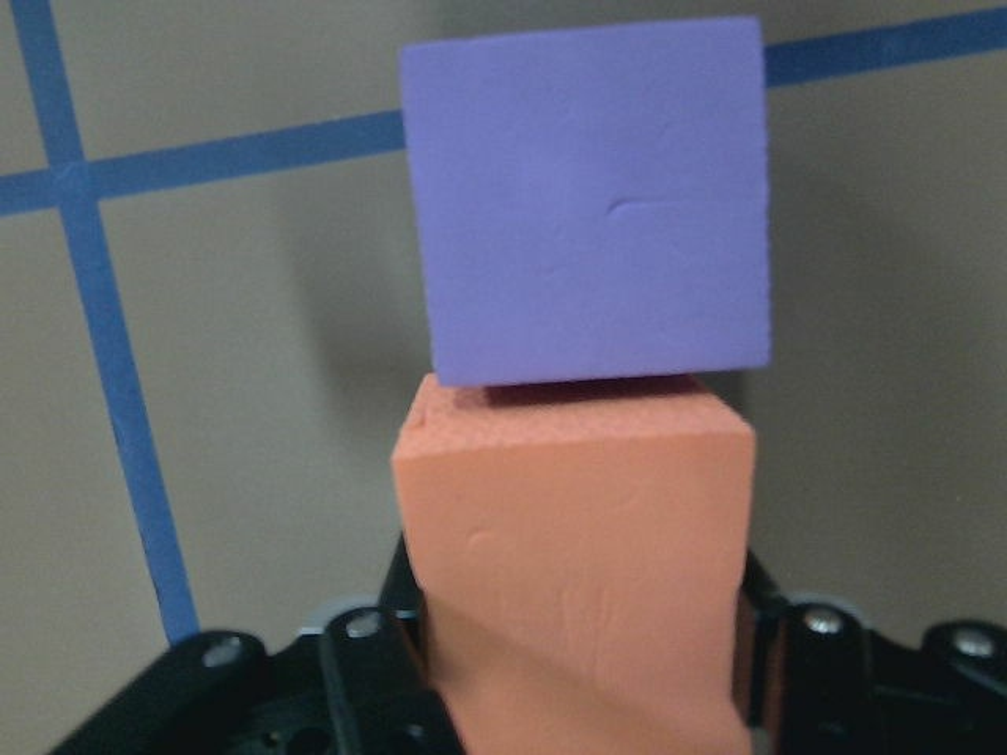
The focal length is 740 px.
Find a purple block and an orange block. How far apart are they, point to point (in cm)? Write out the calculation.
Purple block: pixel (589, 161), depth ≈ 12.5 cm
Orange block: pixel (575, 511), depth ≈ 11.6 cm
Difference in the image plane ≈ 5.8 cm
Depth difference = 12.5 - 11.6 = 0.9 cm
Straight-line distance = sqrt(difference in the image plane^2 + depth difference^2) = sqrt(5.8^2 + 0.9^2) = 5.9 cm
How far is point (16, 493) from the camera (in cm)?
20.1
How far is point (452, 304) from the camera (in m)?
0.130
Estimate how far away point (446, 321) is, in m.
0.131
